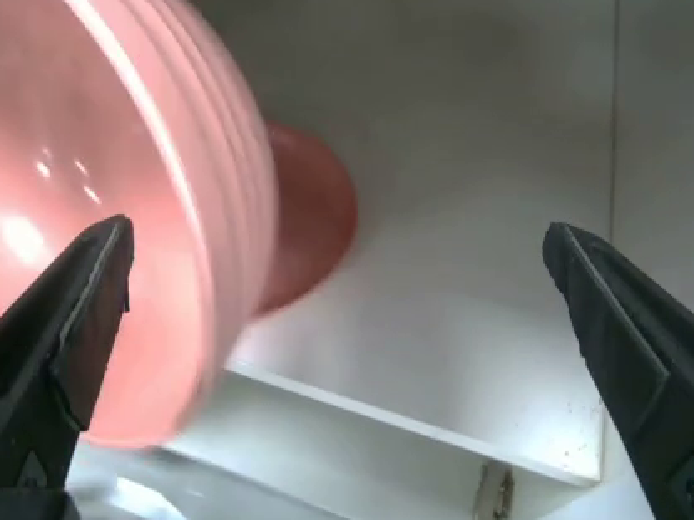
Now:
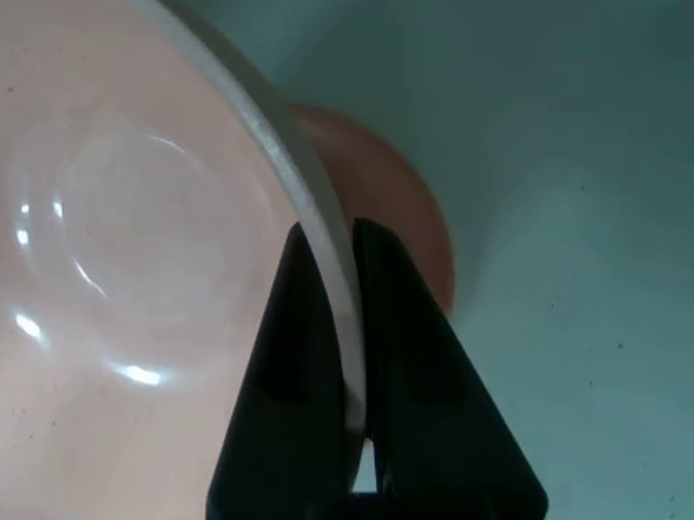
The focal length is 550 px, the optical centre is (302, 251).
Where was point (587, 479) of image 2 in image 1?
[428, 340]
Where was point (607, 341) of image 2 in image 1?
[450, 273]
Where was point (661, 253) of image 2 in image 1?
[489, 230]
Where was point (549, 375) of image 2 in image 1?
[414, 288]
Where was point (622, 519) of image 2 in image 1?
[444, 360]
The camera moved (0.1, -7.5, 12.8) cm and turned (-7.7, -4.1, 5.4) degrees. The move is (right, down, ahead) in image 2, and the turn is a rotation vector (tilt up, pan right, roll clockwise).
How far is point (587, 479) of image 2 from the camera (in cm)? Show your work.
Same point in image 1: (428, 340)
Lens distortion: small
Corrected for the turn = (428, 340) rotated by (7.7, 4.1, -5.4) degrees = (473, 252)
Disparity in y = 252 - 479 = -227 px
Pixels from centre = 252 - 251 = 1 px
Depth = (focal length · move down - pixels from centre · move ahead) / disparity = (550 · (-7.5) - 1 · 12.8) / (-227) = (-4125 - 12.8) / (-227) = -4137.8 / (-227) = 18.2 cm
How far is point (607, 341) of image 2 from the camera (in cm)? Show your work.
Same point in image 1: (450, 273)
Lens distortion: small
Corrected for the turn = (450, 273) rotated by (7.7, 4.1, -5.4) degrees = (492, 182)
Disparity in y = 182 - 341 = -159 px
Pixels from centre = 182 - 251 = -69 px
Depth = (focal length · move down - pixels from centre · move ahead) / disparity = (550 · (-7.5) - (-69) · 12.8) / (-159) = (-4125 - (-883.2)) / (-159) = -3241.8 / (-159) = 20.4 cm
